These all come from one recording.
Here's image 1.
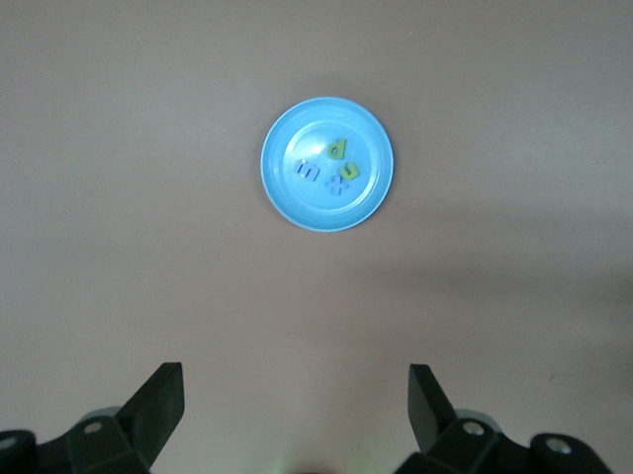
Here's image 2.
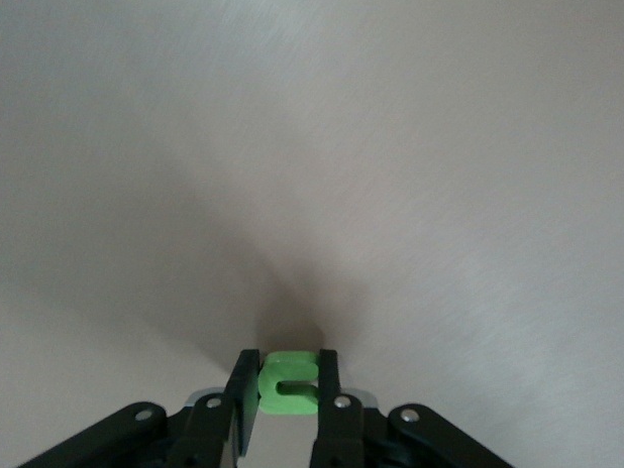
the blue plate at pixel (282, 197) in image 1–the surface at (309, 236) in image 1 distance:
77 millimeters.
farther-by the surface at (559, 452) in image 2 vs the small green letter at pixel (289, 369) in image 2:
26 millimeters.
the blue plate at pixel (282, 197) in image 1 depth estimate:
597 millimeters.
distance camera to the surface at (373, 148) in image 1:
577 millimeters.
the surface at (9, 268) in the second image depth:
154 millimeters.
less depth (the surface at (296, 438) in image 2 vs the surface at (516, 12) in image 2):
The surface at (516, 12) in image 2.
